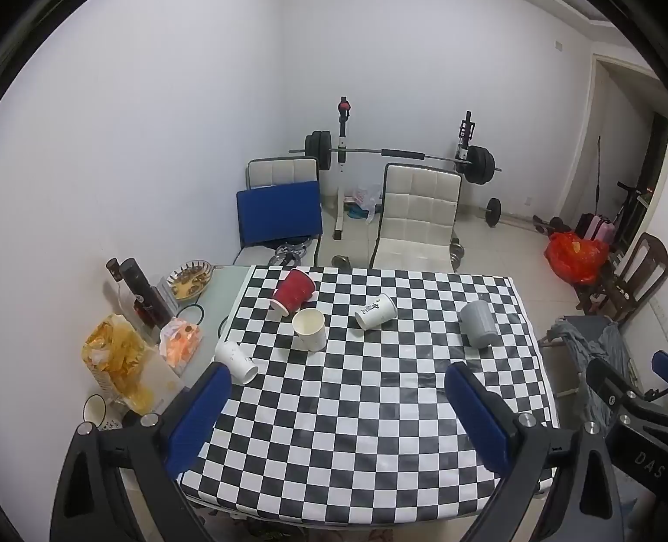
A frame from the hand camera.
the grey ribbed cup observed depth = 635 mm
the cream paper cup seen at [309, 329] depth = 658 mm
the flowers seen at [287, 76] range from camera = not in the image
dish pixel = [190, 278]
